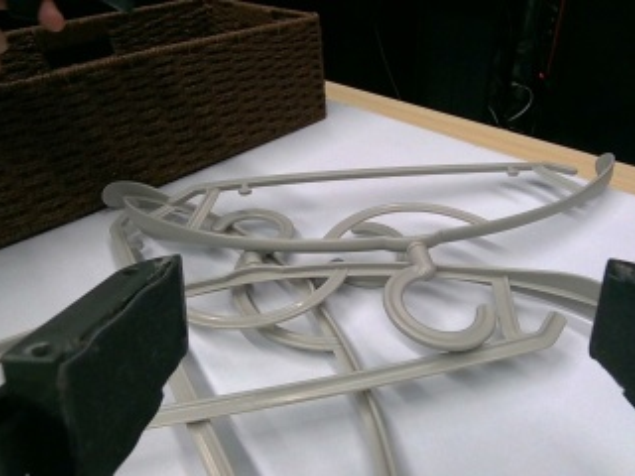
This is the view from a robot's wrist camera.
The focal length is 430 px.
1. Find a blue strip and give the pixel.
I can't see the blue strip here.
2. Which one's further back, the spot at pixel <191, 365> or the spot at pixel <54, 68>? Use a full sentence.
Between the spot at pixel <54, 68> and the spot at pixel <191, 365>, the one that lies farther from the camera is the spot at pixel <54, 68>.
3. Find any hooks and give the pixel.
<419, 262>
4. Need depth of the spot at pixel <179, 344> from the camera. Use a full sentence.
In this image, the depth of the spot at pixel <179, 344> is roughly 8.6 cm.
